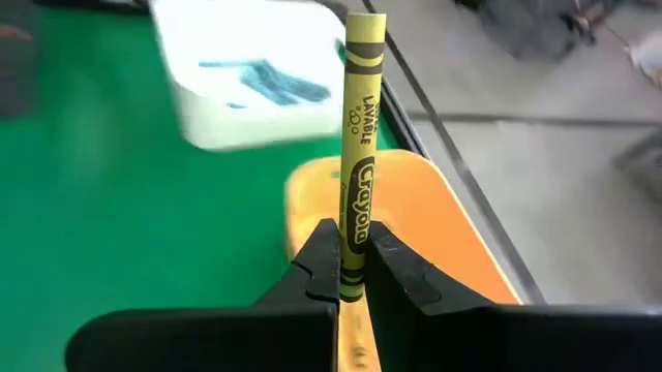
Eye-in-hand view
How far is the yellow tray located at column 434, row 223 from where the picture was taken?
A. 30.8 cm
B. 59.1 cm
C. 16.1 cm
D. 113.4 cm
A
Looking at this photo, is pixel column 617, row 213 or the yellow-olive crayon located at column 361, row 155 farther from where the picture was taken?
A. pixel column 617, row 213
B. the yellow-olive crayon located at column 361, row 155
A
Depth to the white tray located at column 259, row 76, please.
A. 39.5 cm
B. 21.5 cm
A
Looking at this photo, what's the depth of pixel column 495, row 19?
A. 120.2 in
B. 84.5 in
A
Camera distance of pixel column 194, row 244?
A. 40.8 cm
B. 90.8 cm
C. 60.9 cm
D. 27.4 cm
D
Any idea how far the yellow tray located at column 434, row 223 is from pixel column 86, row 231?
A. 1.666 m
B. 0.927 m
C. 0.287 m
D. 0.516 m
C
